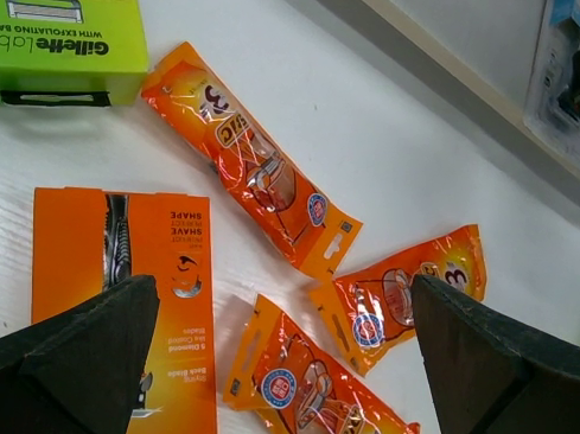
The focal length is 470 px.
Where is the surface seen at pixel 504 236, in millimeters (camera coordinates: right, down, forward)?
(221, 20, 469)

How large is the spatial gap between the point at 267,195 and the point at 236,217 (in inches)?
1.21

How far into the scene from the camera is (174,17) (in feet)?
1.095

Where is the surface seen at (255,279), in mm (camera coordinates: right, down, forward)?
(-24, 44, 330)

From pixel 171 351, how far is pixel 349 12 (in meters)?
0.321

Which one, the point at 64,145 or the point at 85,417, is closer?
the point at 85,417

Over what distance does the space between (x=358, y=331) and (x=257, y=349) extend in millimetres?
85

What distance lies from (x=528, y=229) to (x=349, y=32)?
0.918 feet

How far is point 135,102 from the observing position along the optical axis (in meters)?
0.309

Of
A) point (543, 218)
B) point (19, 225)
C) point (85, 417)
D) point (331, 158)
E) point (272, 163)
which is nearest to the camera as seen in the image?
point (85, 417)

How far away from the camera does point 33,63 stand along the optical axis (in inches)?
9.31

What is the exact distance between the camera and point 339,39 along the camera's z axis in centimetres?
40.3

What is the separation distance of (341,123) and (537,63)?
204 millimetres

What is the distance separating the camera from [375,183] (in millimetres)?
397

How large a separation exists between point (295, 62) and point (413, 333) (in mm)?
242

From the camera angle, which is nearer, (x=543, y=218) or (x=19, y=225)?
(x=19, y=225)

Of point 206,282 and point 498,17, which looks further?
point 498,17

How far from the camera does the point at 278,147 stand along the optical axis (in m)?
0.351

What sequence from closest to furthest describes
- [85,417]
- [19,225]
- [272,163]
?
[85,417]
[19,225]
[272,163]

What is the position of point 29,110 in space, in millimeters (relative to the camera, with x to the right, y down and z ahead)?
(-154, -63, 279)

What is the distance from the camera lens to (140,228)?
0.272 meters

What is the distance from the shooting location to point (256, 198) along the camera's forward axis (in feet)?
1.029

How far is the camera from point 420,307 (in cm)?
14.2
